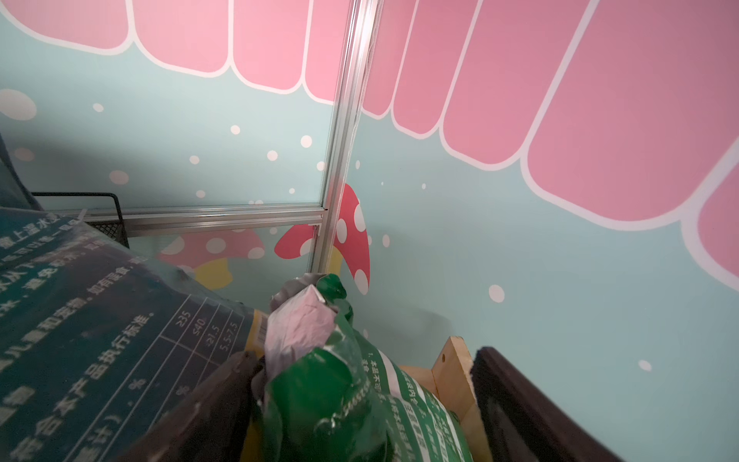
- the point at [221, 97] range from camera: 15 inches.
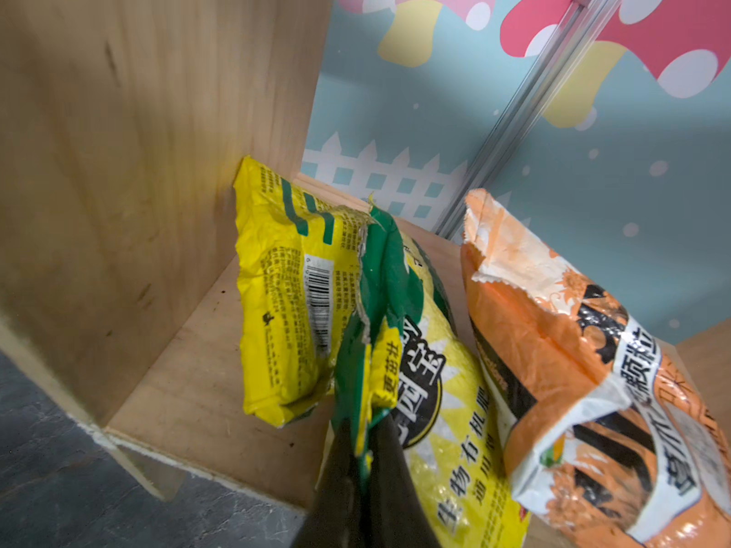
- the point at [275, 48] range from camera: 5 inches.
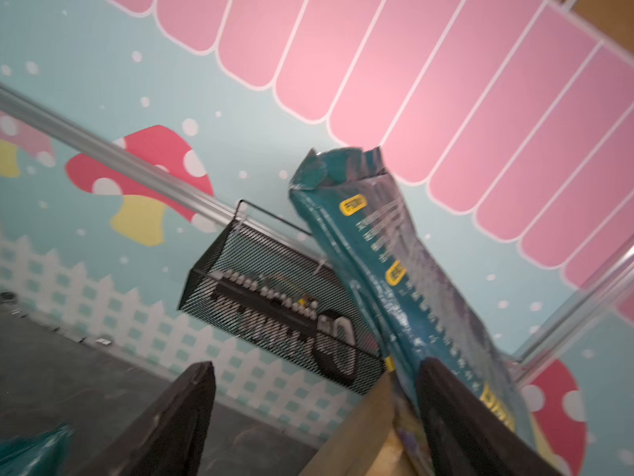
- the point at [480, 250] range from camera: 21 inches.
